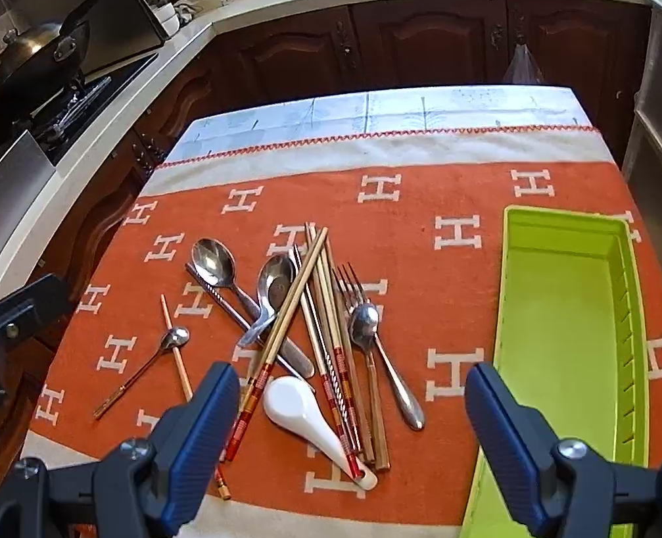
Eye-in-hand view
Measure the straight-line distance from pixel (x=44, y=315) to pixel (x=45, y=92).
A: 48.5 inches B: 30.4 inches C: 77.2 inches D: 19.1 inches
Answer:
B
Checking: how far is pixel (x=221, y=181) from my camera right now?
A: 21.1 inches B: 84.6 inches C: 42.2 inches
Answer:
A
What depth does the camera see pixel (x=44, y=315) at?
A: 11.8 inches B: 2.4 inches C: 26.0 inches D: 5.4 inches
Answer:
D
